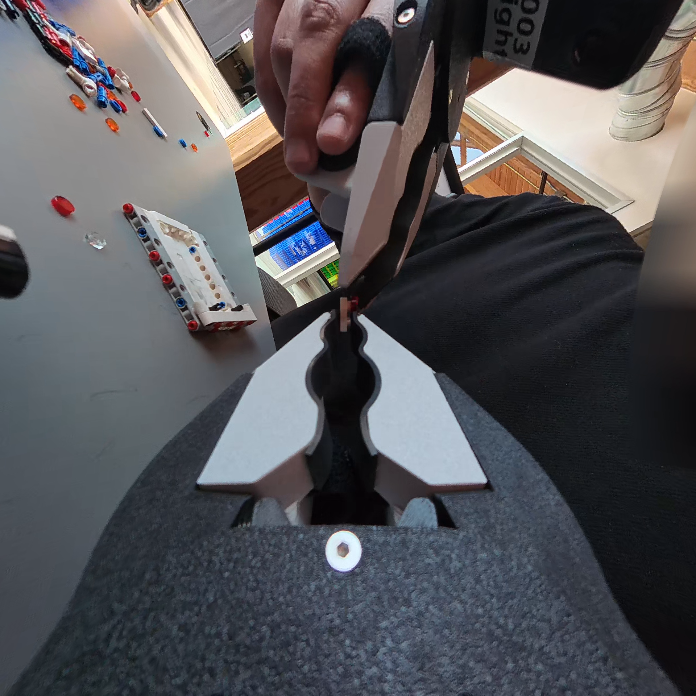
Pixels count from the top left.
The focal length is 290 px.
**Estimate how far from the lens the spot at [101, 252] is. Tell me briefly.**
Around 0.148 metres.

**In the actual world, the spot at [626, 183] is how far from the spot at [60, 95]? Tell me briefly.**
About 2.605 metres.

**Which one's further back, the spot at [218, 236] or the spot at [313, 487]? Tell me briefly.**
The spot at [218, 236], it's more distant.

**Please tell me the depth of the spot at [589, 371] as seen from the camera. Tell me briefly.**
Roughly 0.209 metres.

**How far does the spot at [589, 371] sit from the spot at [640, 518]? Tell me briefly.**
roughly 0.092 metres

